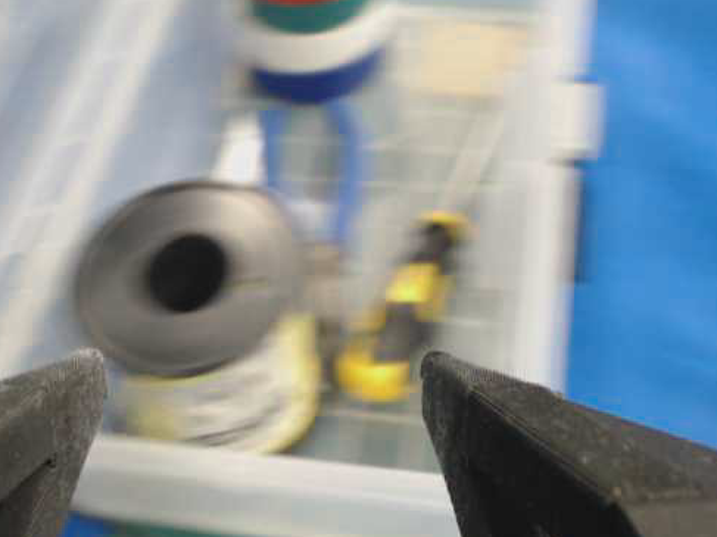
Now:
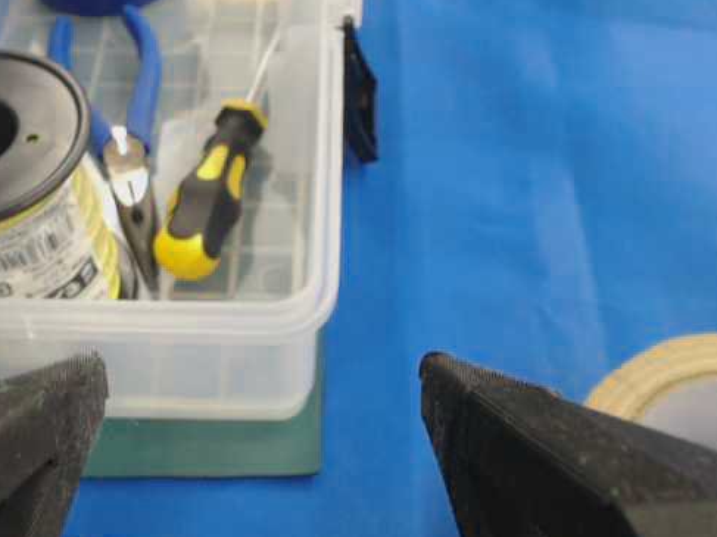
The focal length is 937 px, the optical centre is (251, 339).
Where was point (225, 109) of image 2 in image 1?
[431, 223]
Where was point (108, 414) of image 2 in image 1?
[288, 534]
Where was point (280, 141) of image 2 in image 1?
[483, 255]
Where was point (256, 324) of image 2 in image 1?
hidden
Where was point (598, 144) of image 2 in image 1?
out of view
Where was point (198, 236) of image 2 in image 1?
[395, 366]
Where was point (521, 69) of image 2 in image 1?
out of view
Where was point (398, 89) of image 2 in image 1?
[612, 204]
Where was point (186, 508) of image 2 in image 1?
out of view
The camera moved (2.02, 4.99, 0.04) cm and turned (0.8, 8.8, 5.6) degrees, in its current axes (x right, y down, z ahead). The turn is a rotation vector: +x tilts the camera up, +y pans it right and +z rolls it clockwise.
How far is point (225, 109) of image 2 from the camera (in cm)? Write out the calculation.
In image 1: (431, 223)
Lens distortion: small
With the camera's turn undone = (431, 223) rotated by (-0.8, -8.8, -5.6) degrees = (274, 228)
Parallax in y = 228 - 109 = 119 px
Pixels from centre = 228 - 339 = -111 px
Depth = (focal length × move down - pixels from centre × move ahead) / parallax = (937 × 4.99 - (-111) × 0.04) / 119 = (4675.63 - (-4.44)) / 119 = 4680.07 / 119 = 39.3 cm
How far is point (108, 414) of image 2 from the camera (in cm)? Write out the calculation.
In image 1: (288, 534)
Lens distortion: small
With the camera's turn undone = (288, 534) rotated by (-0.8, -8.8, -5.6) degrees = (163, 551)
Parallax in y = 551 - 414 = 137 px
Pixels from centre = 551 - 339 = 212 px
Depth = (focal length × move down - pixels from centre × move ahead) / parallax = (937 × 4.99 - 212 × 0.04) / 137 = (4675.63 - 8.48) / 137 = 4667.15 / 137 = 34.1 cm
